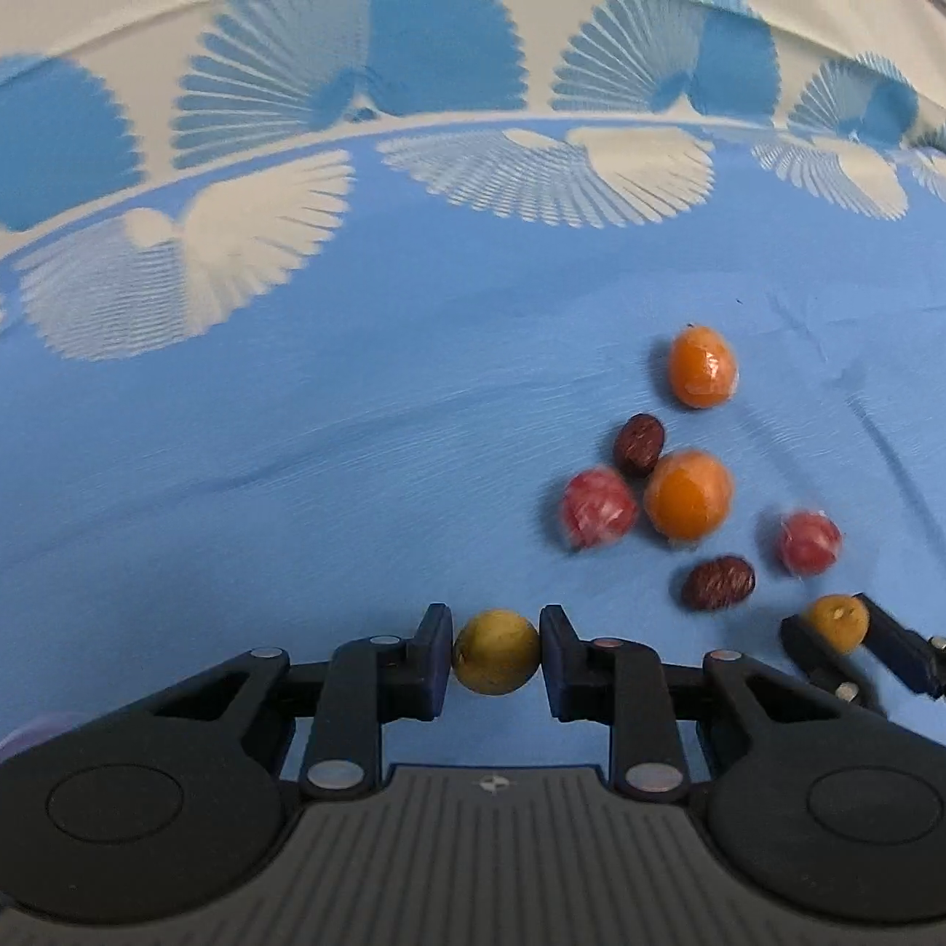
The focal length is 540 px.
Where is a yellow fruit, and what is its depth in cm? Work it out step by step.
Position in the image: (497, 652)
Endpoints: (497, 609), (497, 696)
Apparent size = 696 - 609 = 87 px
Physical size ≈ 2.3 cm
Distance from the camera = focal length × physical size / apparent size = 540 × 2.3 / 87 = 14.3 cm
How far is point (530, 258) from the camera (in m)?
0.303
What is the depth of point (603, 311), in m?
0.285
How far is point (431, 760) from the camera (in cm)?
18.3
